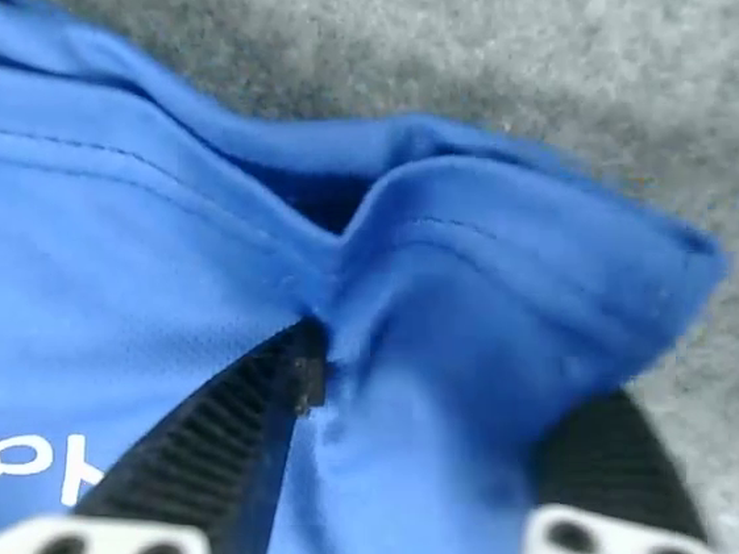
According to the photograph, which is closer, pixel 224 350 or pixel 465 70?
pixel 465 70

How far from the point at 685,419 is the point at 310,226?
84 mm

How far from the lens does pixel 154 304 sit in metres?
0.12

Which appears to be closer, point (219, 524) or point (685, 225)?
point (219, 524)

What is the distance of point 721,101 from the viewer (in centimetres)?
9.6

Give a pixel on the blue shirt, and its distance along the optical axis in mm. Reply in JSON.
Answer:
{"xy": [148, 219], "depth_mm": 118}

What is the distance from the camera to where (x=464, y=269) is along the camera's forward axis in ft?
0.36

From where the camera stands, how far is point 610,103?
0.10 m

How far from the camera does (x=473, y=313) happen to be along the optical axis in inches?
4.33

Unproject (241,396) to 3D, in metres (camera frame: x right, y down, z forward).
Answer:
(-0.022, 0.021, 0.103)

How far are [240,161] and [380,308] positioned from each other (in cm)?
3.8

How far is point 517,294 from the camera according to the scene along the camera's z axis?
0.358 feet

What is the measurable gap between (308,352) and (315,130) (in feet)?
0.14

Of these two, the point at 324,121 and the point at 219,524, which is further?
the point at 324,121

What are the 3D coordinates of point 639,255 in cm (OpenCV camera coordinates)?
(4.6, -0.4, 10.2)

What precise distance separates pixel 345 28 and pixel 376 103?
0.043 feet

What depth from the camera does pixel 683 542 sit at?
0.250ft

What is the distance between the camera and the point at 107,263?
122mm
